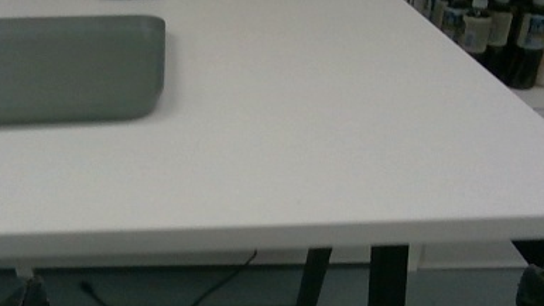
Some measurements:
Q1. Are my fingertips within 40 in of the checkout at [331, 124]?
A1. Yes.

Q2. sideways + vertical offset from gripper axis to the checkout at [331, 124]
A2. 2.9 in to the right, then 5.5 in down.

